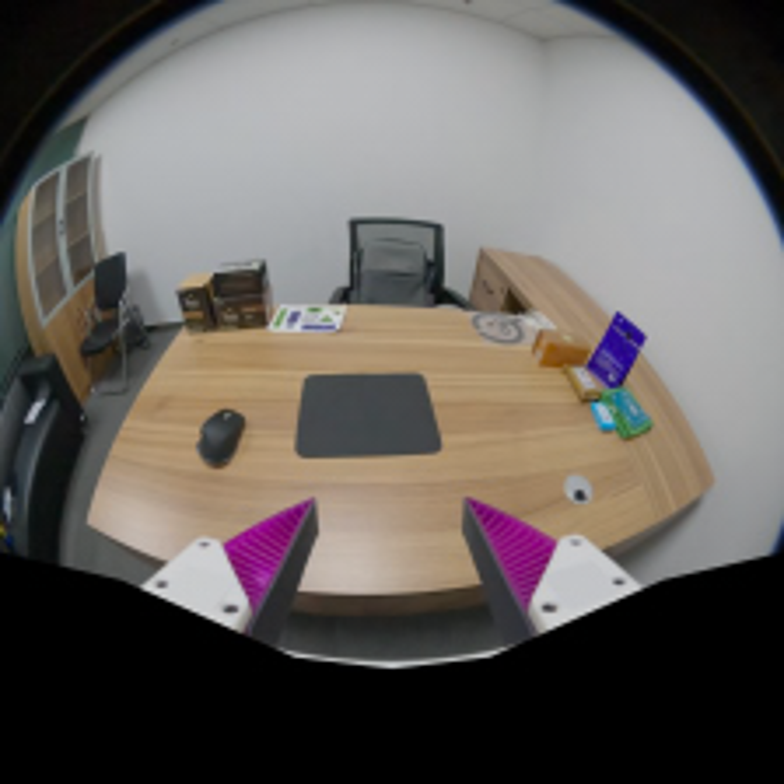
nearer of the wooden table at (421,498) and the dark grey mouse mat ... The wooden table.
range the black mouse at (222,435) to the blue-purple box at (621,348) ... 950mm.
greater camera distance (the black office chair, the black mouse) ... The black office chair.
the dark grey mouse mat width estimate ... 252mm.
